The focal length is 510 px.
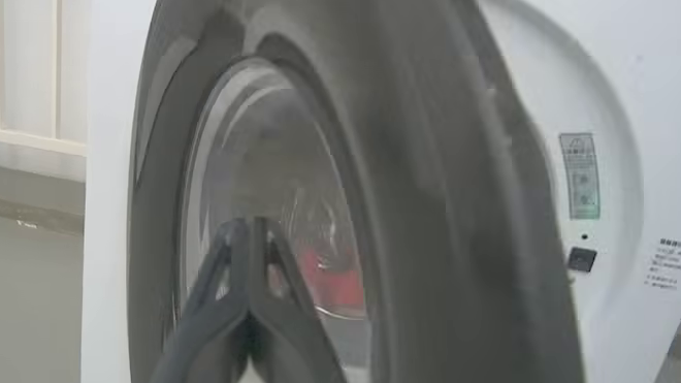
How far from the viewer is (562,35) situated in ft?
1.497

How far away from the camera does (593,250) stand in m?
0.529

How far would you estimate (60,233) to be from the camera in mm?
1176

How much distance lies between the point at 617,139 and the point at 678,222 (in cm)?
9.0

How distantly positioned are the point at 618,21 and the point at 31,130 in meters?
1.160

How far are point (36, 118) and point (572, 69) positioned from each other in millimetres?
1103

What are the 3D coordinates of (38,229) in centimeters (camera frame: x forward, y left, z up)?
(117.1, 76.1, -10.4)

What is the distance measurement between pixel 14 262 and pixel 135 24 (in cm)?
87.4

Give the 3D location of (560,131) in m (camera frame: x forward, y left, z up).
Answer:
(0.495, -0.197, 0.055)

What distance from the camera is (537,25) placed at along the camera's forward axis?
458 millimetres

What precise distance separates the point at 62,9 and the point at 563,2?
977 mm

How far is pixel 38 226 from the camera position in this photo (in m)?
1.175

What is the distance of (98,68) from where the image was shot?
17.83 inches

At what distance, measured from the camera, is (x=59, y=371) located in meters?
0.832

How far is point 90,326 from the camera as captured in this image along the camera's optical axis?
56.1 cm

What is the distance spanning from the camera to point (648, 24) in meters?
0.452

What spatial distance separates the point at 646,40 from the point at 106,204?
0.522 metres

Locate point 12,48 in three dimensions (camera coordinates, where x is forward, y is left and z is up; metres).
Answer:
(1.024, 0.751, 0.328)
